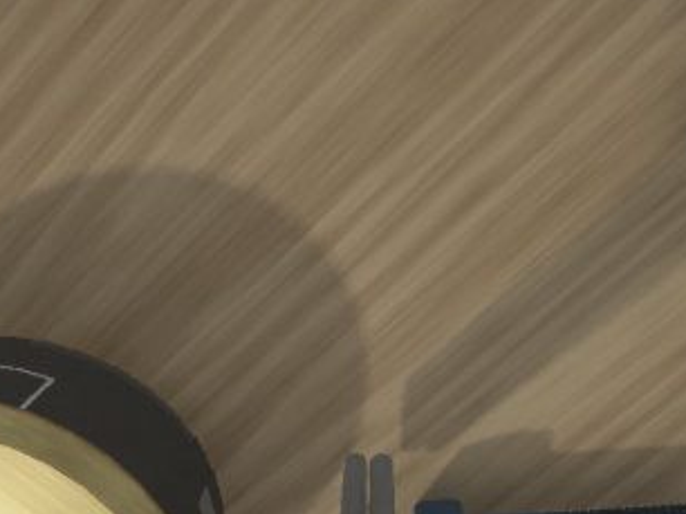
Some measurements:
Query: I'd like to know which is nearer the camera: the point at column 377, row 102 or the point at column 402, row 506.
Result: the point at column 377, row 102
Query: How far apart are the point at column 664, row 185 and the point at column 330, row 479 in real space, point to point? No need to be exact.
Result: 4in
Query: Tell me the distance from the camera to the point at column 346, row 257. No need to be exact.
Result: 5in
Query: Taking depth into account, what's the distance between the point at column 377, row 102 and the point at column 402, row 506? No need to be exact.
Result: 3in
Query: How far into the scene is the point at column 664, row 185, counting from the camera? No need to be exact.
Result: 5in
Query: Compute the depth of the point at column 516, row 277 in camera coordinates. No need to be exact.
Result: 5in
